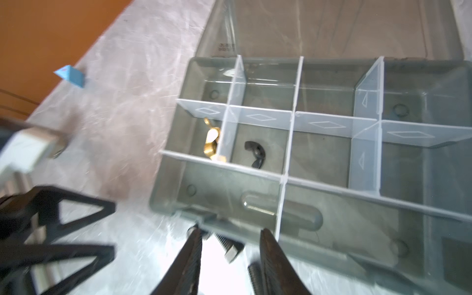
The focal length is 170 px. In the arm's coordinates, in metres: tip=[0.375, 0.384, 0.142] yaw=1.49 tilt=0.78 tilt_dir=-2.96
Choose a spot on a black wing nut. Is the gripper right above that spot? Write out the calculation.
Black wing nut: pixel (260, 152)
Going straight down, the gripper lands at: (254, 213)
Error right in the picture ≈ 0.013 m
Error up in the picture ≈ 0.072 m
Picture right, in the arm's axes = (cos(yaw), sin(yaw)) = (cos(1.49), sin(1.49)) = (0.081, 0.997)
Picture up, in the arm's axes = (-sin(yaw), cos(yaw)) = (-0.997, 0.081)
Move = error right × picture right + error up × picture up = 0.013 × (0.081, 0.997) + 0.072 × (-0.997, 0.081) = (-0.071, 0.019) m
Goal = tip + move = (0.375, 0.384) + (-0.071, 0.019) = (0.304, 0.403) m
Length of the move = √((-0.071)² + 0.019²) = 0.073 m
Lined up (within 0.02 m)? 0.073 ≥ 0.02, so no
